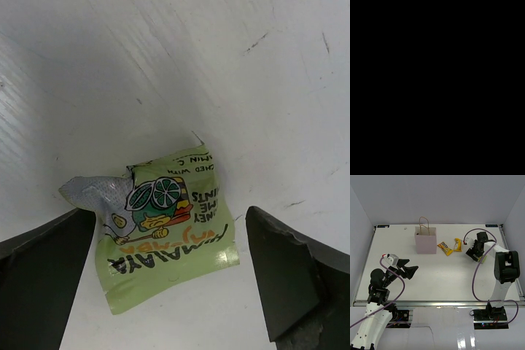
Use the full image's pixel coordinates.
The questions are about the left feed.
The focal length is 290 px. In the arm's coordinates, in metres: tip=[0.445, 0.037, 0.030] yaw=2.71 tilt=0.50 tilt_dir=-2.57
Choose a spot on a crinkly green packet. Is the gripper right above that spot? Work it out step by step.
Crinkly green packet: pixel (167, 233)
Going straight down, the gripper lands at: (169, 211)
Offset right in the image ≈ -0.001 m
Offset up in the image ≈ -0.015 m
Image right, in the arm's axes = (cos(yaw), sin(yaw)) = (cos(2.71), sin(2.71)) = (-0.908, 0.418)
Image up, in the arm's axes = (-sin(yaw), cos(yaw)) = (-0.418, -0.908)
Move = offset right · image right + offset up · image up = -0.001 · (-0.908, 0.418) + (-0.015) · (-0.418, -0.908) = (0.007, 0.013) m
New position = tip + move = (0.445, 0.037) + (0.007, 0.013) = (0.452, 0.050) m
Length of the move = √(0.007² + 0.013²) = 0.015 m
Lined up (within 0.02 m)? 0.015 < 0.02, so yes
